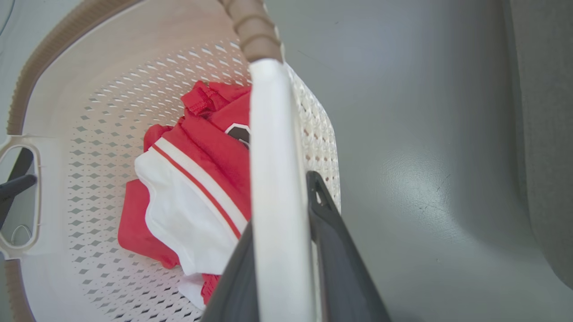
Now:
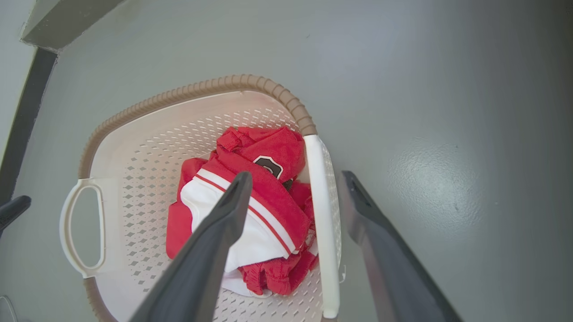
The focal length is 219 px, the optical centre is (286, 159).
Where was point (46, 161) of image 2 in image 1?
hidden
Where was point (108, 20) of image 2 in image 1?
out of view
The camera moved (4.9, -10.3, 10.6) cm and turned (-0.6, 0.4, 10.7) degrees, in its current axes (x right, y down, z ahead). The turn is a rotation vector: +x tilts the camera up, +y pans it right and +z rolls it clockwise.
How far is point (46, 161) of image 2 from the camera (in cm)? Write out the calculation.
Same point in image 1: hidden, so can't triangulate
Estimated depth ~ 57.4 cm
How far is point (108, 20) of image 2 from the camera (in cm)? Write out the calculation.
Same point in image 1: out of view, so can't triangulate
Estimated depth ~ 48.4 cm
